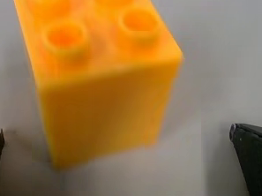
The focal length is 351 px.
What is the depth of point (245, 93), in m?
0.119
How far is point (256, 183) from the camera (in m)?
0.087
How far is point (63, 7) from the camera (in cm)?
8.5
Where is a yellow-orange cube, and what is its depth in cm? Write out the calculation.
Location: (97, 62)
Edge pixels: (32, 77), (176, 43)
Span in pixels = √((176 - 32)² + (77 - 43)²) = 148 px
Physical span ≈ 3.4 cm
Distance from the camera = focal length × physical span / span in pixels = 351 × 3.4 / 148 = 8.1 cm
